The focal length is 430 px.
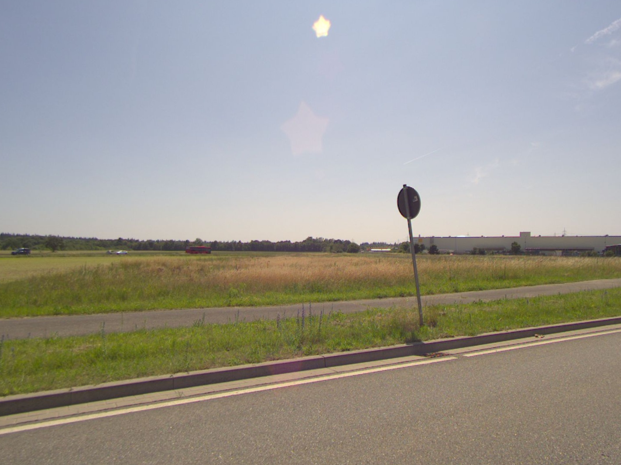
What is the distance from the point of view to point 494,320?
8275 millimetres

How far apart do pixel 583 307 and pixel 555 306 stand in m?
0.73

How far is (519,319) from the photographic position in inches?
332

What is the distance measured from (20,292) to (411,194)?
33.4ft

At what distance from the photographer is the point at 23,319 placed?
846 centimetres

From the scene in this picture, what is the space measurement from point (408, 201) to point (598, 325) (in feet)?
15.3

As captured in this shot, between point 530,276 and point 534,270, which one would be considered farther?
point 534,270

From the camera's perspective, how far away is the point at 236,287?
1393 cm

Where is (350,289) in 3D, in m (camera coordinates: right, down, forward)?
(1.36, 1.87, 14.68)

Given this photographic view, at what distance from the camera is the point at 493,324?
7.91 m

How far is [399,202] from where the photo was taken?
820 cm

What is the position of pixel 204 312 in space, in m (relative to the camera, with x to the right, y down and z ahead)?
(-2.39, 1.72, 9.64)

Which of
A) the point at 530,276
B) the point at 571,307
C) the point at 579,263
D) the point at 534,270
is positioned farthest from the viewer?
the point at 579,263

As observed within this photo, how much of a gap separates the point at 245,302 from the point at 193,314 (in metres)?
2.66

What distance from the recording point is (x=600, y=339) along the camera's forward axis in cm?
727

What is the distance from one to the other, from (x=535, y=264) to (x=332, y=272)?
49.7 ft

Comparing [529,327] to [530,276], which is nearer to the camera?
[529,327]

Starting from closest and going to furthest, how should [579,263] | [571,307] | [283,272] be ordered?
[571,307], [283,272], [579,263]

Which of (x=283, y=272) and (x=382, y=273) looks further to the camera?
(x=382, y=273)

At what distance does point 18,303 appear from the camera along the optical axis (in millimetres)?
9941

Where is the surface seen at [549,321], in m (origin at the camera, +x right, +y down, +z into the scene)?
(4.75, 1.70, 8.51)

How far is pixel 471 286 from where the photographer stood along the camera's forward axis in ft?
57.2

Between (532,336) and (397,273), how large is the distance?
36.3 ft
